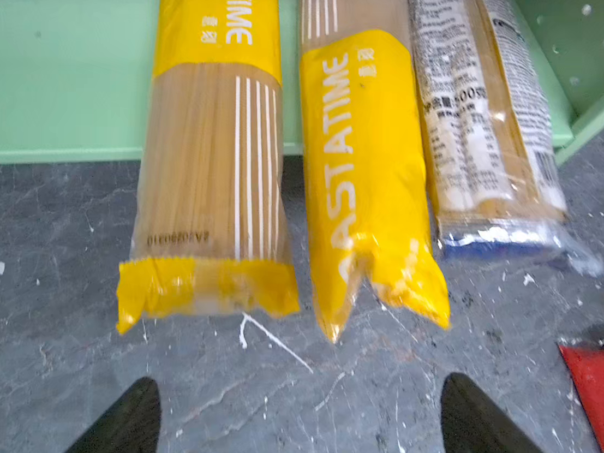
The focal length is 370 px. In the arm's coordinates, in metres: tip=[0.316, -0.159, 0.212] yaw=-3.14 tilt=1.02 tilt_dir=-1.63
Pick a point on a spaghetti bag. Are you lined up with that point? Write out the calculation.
Spaghetti bag: pixel (210, 262)
Spot straight below the gripper: (275, 424)
Error right in the picture: about -0.035 m
Error up in the picture: about 0.050 m
Picture right, in the arm's axes = (cos(yaw), sin(yaw)) = (cos(-3.14), sin(-3.14)) = (-1.000, -0.002)
Picture up, in the arm's axes = (-sin(yaw), cos(yaw)) = (0.002, -1.000)
Move = error right * picture right + error up * picture up = -0.035 * (-1.000, -0.002) + 0.050 * (0.002, -1.000) = (0.035, -0.050) m
Goal = tip + move = (0.316, -0.159) + (0.035, -0.050) = (0.351, -0.209) m
Length of the move = sqrt(0.035^2 + (-0.050)^2) = 0.061 m
Lined up (within 0.02 m)? 0.061 >= 0.02, so no
